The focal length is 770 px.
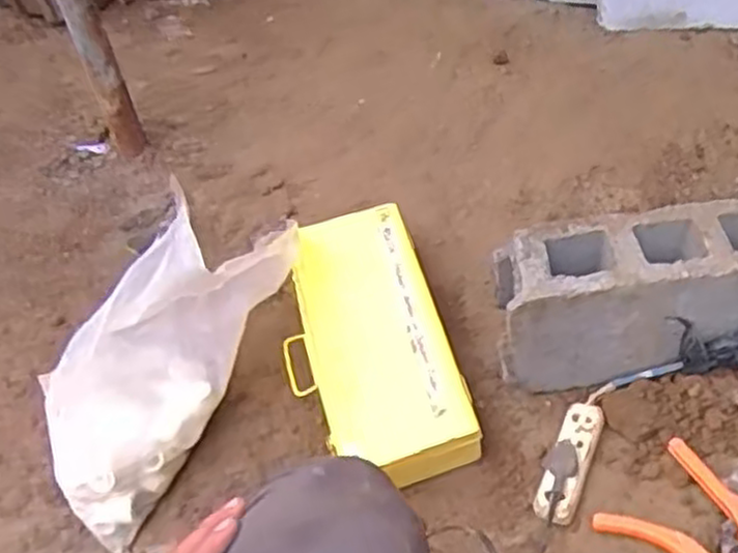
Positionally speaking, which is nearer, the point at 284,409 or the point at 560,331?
the point at 560,331

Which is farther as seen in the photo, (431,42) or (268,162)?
(431,42)

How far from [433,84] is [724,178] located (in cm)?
55.0

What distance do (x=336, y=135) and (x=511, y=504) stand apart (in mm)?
698

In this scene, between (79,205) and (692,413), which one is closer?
(692,413)

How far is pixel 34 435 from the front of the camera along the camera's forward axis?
1105 millimetres

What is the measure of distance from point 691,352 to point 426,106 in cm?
67.9

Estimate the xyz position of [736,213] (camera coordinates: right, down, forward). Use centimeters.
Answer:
(44.8, -7.6, 87.7)

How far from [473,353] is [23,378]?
614 mm

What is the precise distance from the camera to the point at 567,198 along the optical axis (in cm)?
119.0

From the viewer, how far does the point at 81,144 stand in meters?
1.463

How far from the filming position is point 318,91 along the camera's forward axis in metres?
1.438

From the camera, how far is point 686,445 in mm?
812

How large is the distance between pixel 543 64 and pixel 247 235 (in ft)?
2.146

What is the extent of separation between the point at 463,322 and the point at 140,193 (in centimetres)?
60.3

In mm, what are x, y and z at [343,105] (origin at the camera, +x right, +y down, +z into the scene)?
(-41, -309, 1388)

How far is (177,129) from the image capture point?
4.692 feet

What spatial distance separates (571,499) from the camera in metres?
0.837

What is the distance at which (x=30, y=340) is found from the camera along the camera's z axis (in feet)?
3.914

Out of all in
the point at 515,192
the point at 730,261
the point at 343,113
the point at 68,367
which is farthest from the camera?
the point at 343,113

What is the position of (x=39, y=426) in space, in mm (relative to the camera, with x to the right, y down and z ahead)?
(-422, 193, 1113)

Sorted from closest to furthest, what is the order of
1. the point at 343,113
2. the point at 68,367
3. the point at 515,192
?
the point at 68,367 → the point at 515,192 → the point at 343,113

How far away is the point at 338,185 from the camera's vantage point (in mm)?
1246
